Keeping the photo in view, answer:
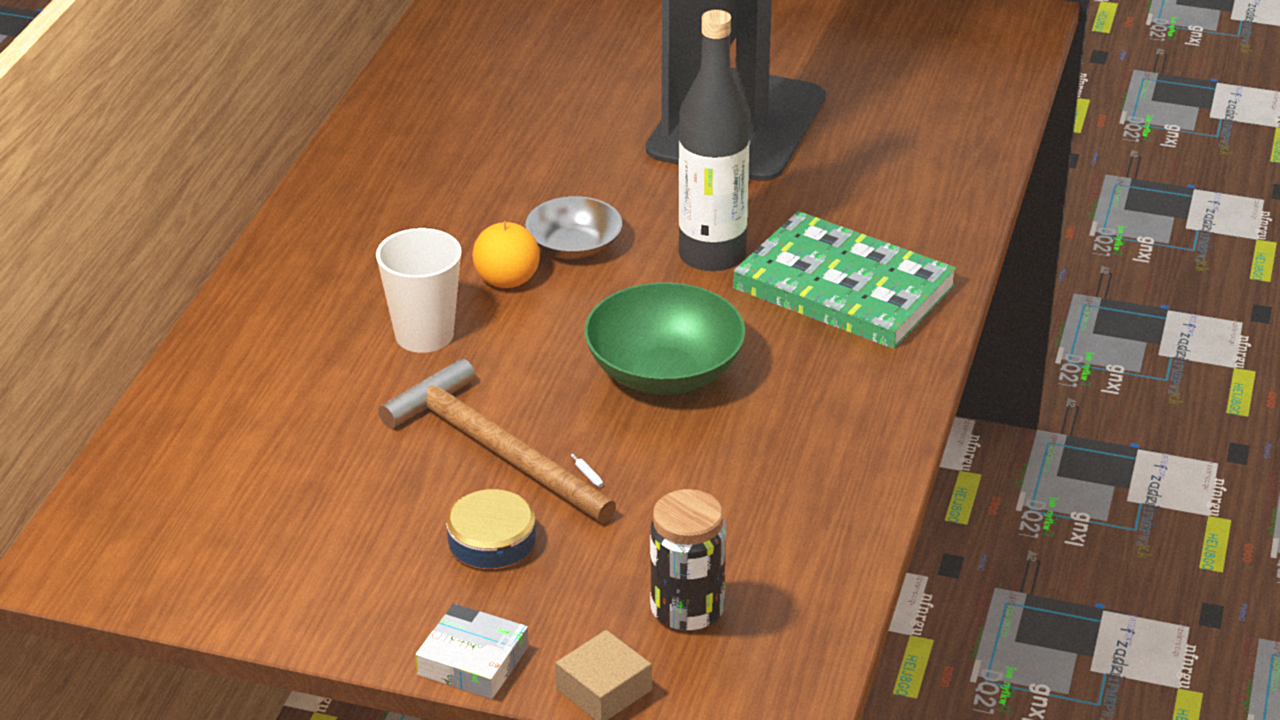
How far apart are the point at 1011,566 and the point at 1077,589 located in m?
0.10

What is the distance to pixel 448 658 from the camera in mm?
2265

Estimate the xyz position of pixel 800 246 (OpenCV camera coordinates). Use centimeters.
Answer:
(17.8, -12.6, 278.3)

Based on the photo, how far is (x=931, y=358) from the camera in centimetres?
266.0

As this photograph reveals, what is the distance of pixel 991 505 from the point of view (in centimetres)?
356.0

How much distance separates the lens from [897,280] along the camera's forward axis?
2731mm

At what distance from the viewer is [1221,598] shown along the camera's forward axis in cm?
340.5

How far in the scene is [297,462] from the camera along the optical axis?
252.7 cm

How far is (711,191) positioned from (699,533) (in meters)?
0.58

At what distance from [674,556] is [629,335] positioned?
0.45m

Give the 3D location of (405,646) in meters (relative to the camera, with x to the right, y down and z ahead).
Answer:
(-0.217, 0.265, 2.316)

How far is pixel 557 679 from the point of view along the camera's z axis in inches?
89.04

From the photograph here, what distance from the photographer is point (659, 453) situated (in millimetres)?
2536

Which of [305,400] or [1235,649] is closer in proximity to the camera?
[305,400]

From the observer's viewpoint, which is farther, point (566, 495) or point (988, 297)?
point (988, 297)

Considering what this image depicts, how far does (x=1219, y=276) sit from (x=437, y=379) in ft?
5.95

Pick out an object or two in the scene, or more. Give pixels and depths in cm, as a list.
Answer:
- plug (588, 471): 250.1 cm
- hammer (491, 436): 252.3 cm
